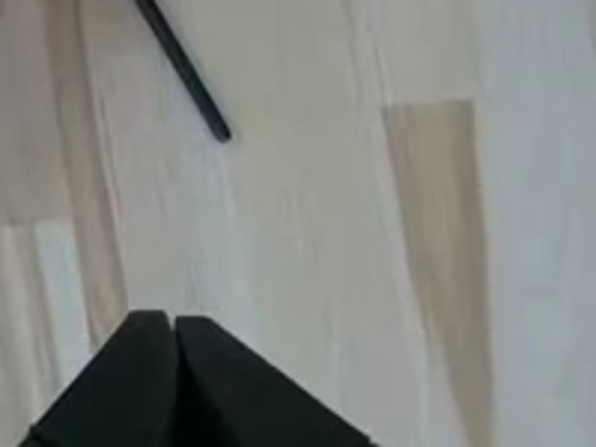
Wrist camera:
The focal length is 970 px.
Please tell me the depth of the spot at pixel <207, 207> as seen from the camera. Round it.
10 inches
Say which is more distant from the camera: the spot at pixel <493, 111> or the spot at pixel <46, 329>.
the spot at pixel <493, 111>
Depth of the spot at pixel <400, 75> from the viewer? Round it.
11 inches
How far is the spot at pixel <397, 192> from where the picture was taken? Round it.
11 inches
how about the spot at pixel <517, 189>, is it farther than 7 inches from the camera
yes
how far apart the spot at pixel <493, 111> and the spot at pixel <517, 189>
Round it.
1 inch
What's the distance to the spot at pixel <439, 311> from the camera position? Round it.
11 inches
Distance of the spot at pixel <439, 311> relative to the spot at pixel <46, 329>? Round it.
4 inches
